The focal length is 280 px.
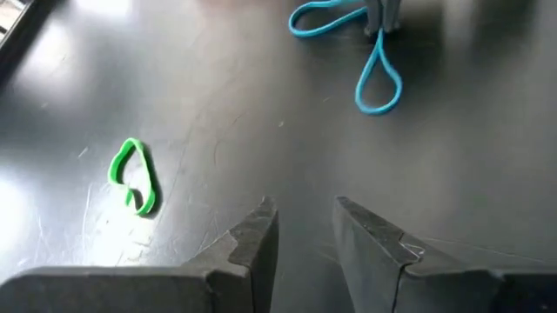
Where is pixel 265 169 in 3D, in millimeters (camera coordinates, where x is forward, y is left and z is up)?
(179, 10, -6)

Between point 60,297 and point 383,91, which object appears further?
point 383,91

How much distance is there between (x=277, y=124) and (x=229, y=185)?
0.05m

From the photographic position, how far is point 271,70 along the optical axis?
21.2 cm

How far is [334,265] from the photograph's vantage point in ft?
0.46

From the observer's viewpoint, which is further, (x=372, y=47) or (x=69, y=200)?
(x=69, y=200)

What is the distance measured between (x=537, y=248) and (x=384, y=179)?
0.07m

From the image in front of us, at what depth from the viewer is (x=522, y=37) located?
0.15 m

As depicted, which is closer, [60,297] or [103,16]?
[60,297]

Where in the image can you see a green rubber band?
[130,174]

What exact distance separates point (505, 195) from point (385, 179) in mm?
51

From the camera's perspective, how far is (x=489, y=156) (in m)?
0.13

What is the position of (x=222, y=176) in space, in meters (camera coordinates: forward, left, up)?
(0.191, 0.040, -0.011)

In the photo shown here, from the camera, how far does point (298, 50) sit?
20.9cm

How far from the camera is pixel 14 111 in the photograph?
0.37 meters

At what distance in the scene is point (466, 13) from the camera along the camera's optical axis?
167mm

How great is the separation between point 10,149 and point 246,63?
12.53 inches

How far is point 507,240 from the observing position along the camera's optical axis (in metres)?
0.12
